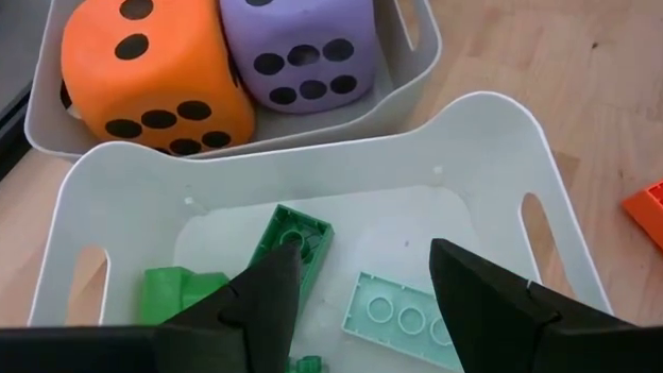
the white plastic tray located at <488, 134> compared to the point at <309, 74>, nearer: The white plastic tray located at <488, 134>.
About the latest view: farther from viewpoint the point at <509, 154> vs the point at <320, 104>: The point at <320, 104>.
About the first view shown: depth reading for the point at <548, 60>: 23.7 cm.
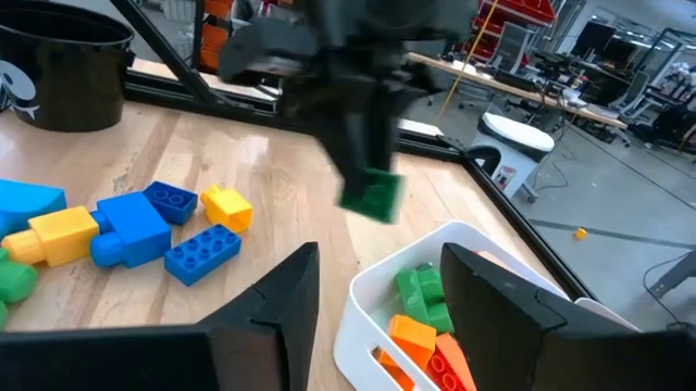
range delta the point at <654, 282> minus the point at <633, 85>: -227.8 cm.
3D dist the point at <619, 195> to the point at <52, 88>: 436.9 cm.
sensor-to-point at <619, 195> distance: 352.5 cm.
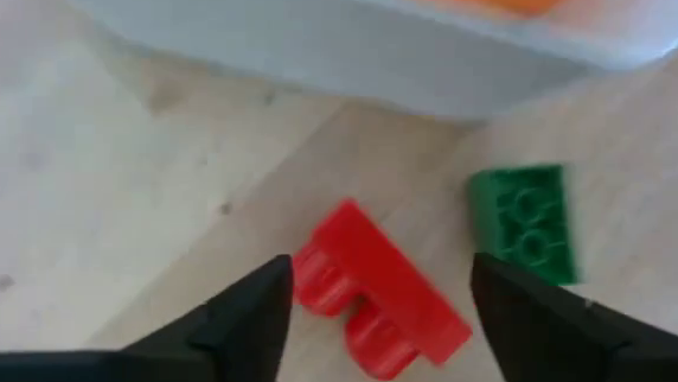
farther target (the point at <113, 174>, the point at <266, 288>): The point at <113, 174>.
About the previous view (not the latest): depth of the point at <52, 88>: 38.6 cm.
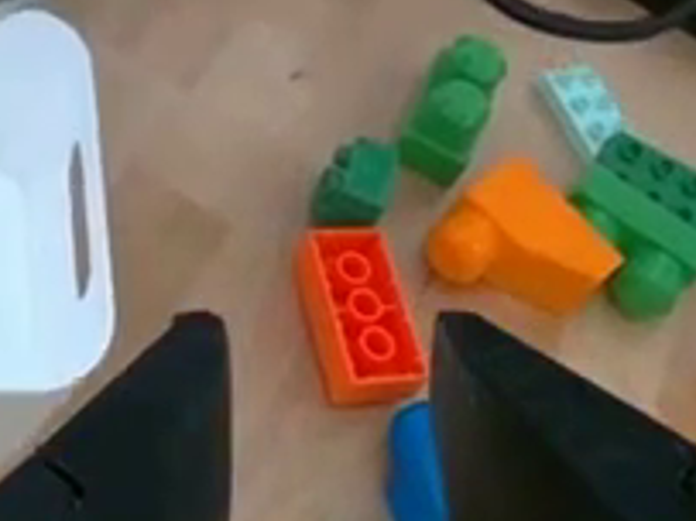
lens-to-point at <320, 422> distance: 41.0 cm.
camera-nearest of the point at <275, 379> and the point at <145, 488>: The point at <145, 488>.
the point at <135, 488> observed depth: 7.0 cm.
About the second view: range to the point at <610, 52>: 459.0 cm.
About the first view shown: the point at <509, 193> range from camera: 15.1 cm.
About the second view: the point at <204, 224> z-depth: 37.5 cm.
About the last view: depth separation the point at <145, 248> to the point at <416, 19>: 13.2 cm.
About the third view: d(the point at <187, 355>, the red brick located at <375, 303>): 8.5 cm.
